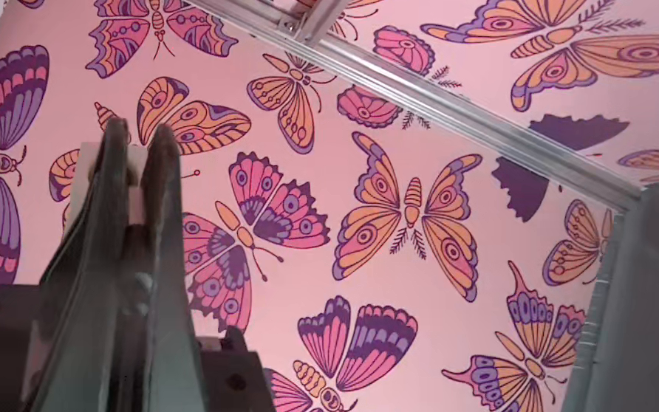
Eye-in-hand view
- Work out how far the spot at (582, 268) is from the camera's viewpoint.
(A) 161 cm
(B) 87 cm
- (B)
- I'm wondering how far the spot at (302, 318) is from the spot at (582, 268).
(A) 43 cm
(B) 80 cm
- (A)
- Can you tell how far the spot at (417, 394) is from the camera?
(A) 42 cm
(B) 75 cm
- (B)
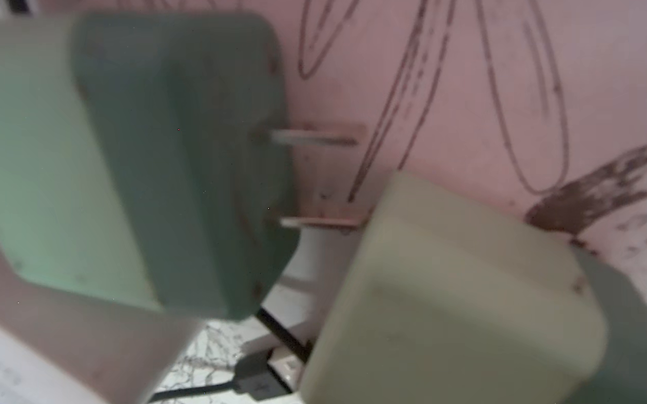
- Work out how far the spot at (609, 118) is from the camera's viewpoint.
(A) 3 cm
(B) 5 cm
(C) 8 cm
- (B)
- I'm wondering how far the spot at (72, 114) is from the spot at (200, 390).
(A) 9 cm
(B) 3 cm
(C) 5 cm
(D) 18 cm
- (A)
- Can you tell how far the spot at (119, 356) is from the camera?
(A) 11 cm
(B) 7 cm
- (B)
